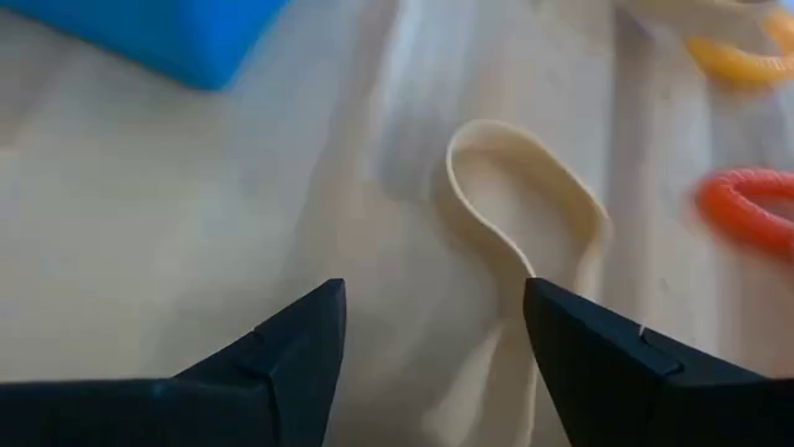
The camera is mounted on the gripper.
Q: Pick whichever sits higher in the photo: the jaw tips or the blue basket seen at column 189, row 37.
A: The blue basket seen at column 189, row 37 is higher in the photo.
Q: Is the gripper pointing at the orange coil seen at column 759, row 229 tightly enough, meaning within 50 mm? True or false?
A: False
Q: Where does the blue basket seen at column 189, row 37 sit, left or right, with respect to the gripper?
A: The blue basket? left.
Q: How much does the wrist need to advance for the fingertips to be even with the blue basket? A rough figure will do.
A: 19 mm forward.
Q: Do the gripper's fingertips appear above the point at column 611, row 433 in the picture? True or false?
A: True.
